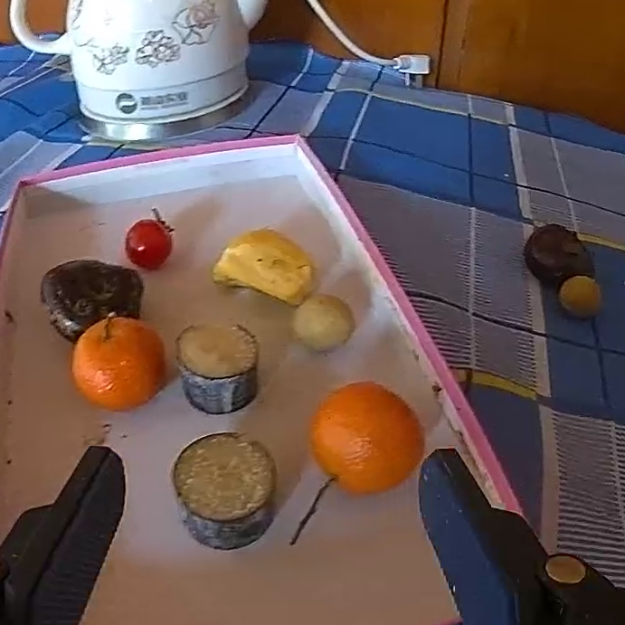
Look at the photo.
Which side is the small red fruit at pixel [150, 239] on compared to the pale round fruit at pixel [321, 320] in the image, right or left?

left

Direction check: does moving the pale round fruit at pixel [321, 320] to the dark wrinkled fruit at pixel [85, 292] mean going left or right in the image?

left

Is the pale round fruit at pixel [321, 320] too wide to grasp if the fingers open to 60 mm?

no

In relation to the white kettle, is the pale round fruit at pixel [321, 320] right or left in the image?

right

